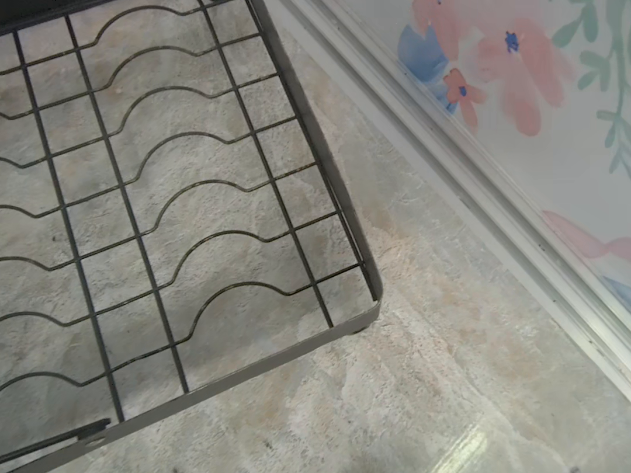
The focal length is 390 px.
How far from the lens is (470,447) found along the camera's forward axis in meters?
0.225

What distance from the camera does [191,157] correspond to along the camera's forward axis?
1.014 feet

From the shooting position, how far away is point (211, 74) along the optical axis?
331mm

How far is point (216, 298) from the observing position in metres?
0.274

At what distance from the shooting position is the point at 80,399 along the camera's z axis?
26.2 cm

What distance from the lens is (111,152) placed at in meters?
0.316

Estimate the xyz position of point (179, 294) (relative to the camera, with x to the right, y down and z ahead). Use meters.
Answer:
(-0.088, 0.038, 0.277)

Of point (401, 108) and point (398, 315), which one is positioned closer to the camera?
point (398, 315)

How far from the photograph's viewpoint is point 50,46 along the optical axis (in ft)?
1.160

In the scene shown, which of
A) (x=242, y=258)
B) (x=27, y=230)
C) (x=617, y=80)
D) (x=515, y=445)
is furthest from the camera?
(x=27, y=230)

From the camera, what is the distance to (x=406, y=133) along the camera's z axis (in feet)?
1.030

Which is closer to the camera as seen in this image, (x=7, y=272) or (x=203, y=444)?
(x=203, y=444)

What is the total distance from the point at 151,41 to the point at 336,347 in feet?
0.878

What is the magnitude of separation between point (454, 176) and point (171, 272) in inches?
8.56

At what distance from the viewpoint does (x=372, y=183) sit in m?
0.289

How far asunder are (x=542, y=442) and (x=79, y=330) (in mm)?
306

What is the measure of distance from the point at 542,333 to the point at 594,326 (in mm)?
42

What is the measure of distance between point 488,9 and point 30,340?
0.357 meters

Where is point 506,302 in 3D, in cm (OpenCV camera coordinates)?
(13.1, 4.3, 25.1)

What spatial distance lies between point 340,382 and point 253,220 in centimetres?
12.1

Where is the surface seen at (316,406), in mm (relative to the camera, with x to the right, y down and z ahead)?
(2, 102, 245)

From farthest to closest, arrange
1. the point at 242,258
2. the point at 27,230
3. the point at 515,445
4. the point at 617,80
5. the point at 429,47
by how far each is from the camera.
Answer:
the point at 429,47, the point at 27,230, the point at 242,258, the point at 515,445, the point at 617,80

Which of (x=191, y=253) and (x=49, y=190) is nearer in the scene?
(x=191, y=253)
